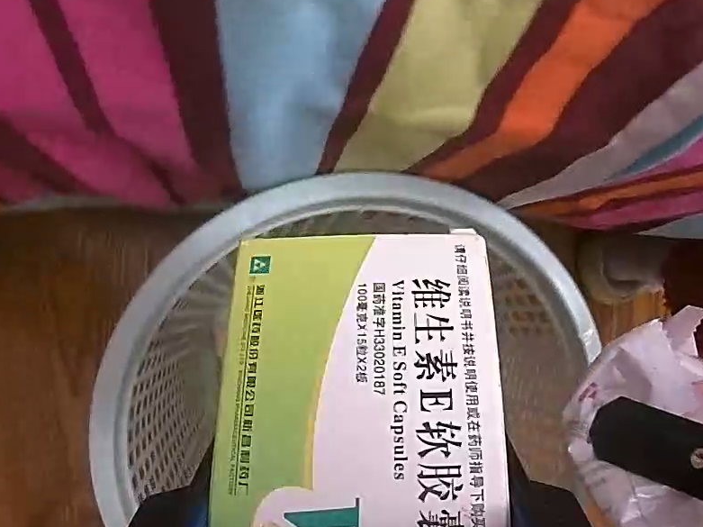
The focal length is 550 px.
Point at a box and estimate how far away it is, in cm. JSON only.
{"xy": [359, 453], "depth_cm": 9.6}
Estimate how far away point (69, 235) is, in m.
0.401
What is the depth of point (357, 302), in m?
0.106
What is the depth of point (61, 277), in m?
0.403
